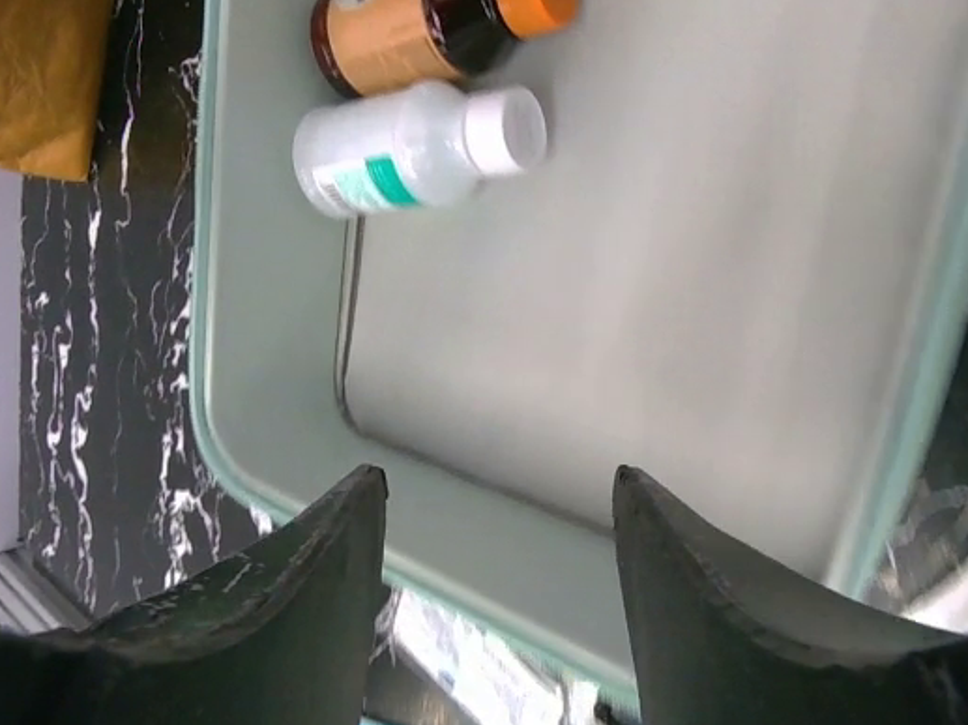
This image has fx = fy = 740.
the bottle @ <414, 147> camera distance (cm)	26.1
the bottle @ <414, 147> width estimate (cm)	4.1
